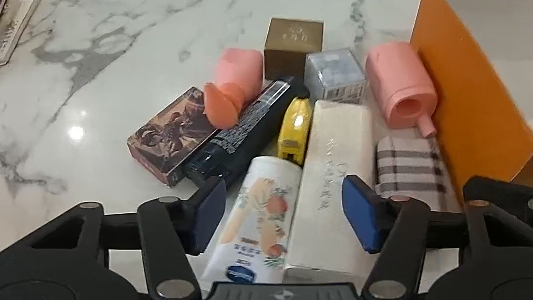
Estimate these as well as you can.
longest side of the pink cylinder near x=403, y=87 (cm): 9
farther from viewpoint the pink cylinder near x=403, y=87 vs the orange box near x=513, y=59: orange box
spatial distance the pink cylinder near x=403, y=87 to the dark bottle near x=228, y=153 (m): 0.16
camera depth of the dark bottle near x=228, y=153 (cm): 28
